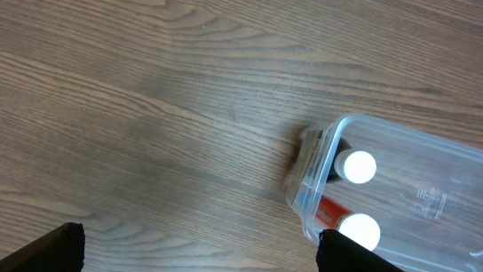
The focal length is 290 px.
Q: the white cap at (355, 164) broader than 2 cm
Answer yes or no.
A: Yes.
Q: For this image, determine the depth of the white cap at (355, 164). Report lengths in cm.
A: 25.7 cm.
